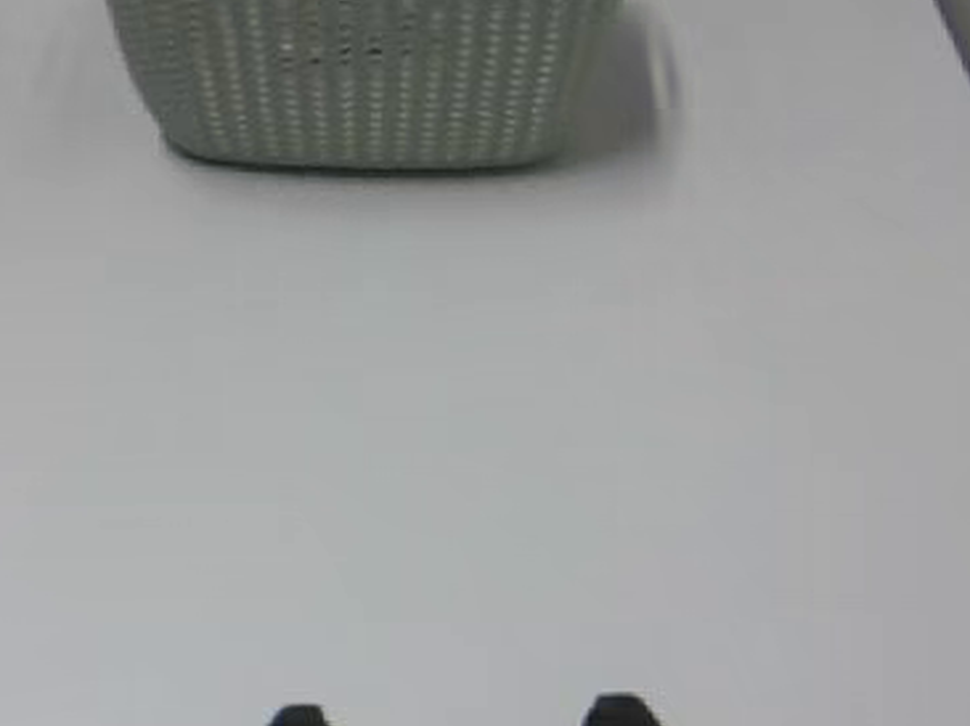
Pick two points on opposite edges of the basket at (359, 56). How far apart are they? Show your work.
Real size ≈ 16.8 cm
Edges: (125, 56), (592, 56)
Size in pixels = 592 - 125 = 467 px
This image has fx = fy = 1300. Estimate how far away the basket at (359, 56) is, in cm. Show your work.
Distance from the camera = focal length × real size / size in pixels = 1300 × 16.8 / 467 = 46.8 cm
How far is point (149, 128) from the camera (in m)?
0.52
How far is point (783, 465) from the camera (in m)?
0.42
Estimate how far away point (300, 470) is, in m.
0.41
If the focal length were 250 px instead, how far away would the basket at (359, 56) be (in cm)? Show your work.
Distance from the camera = focal length × real size / size in pixels = 250 × 16.8 / 467 = 9.0 cm
